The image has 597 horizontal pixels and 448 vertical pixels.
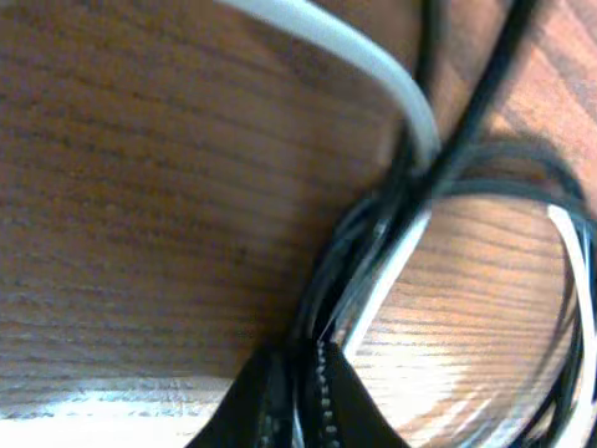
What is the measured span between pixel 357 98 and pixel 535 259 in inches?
3.44

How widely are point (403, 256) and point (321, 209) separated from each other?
0.092 feet

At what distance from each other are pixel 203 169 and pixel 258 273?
0.084ft

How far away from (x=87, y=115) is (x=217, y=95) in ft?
0.07

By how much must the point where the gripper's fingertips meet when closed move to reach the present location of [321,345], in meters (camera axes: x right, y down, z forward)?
(0.007, -0.006, -0.002)

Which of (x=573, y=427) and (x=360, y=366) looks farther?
(x=573, y=427)

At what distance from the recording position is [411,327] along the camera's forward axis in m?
0.12

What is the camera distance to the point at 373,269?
0.10 meters

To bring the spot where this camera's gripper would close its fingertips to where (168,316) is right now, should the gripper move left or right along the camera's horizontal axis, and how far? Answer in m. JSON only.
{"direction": "left", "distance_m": 0.025}

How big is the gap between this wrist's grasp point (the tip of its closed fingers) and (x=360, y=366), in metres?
0.03

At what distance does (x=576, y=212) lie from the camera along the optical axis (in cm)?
12.6

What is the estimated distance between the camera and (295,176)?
0.08 m

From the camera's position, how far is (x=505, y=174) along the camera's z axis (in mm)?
108

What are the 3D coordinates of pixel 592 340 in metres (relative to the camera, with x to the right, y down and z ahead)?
(0.119, 0.047, 0.163)

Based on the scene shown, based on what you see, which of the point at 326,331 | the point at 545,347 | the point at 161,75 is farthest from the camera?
the point at 545,347

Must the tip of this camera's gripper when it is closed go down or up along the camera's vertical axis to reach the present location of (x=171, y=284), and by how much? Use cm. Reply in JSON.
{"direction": "up", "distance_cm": 2.2}

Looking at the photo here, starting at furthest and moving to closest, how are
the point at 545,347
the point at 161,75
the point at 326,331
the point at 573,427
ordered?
the point at 573,427 → the point at 545,347 → the point at 326,331 → the point at 161,75

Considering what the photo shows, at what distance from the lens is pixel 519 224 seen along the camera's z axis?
11.9 cm

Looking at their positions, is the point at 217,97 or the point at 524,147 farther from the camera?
the point at 524,147

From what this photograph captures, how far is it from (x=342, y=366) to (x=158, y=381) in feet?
0.13

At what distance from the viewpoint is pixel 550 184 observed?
0.386 ft

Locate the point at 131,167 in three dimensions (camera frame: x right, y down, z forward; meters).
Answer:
(-0.028, -0.010, 0.068)

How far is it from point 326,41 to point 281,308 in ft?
0.18

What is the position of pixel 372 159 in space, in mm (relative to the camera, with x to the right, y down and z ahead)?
(16, -14, 88)

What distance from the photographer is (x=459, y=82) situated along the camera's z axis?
0.09 m

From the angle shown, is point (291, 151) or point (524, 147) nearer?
point (291, 151)

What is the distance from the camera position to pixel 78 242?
0.226 feet
